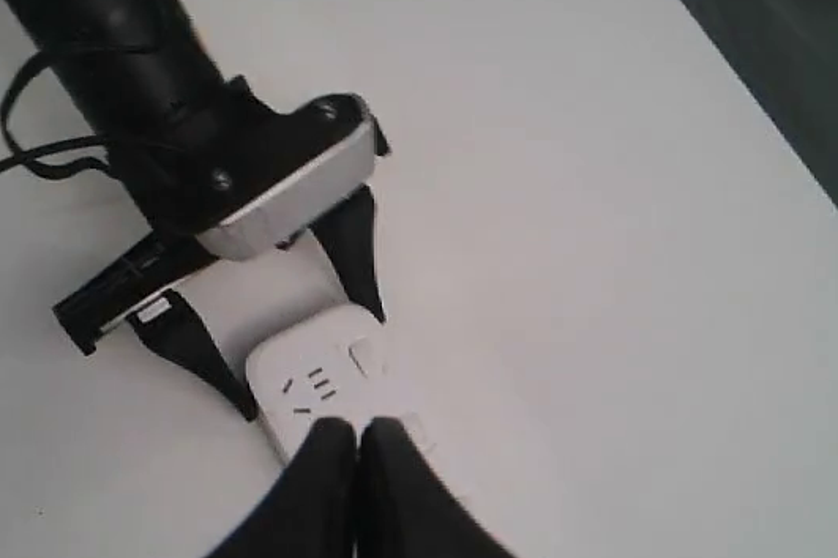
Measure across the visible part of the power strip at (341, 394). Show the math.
Real span ≈ 6.5 cm
Edge pixels: (263, 424), (396, 374)
Span in the image = √((396 − 263)² + (424 − 374)²) = 142 px
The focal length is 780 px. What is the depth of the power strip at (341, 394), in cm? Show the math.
Distance from the camera = focal length × real span ÷ span in the image = 780 × 6.5 ÷ 142 = 35.7 cm
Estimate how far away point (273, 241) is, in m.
0.28
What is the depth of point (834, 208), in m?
0.48
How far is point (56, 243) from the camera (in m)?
0.43
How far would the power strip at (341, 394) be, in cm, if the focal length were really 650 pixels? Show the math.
Distance from the camera = focal length × real span ÷ span in the image = 650 × 6.5 ÷ 142 = 29.8 cm
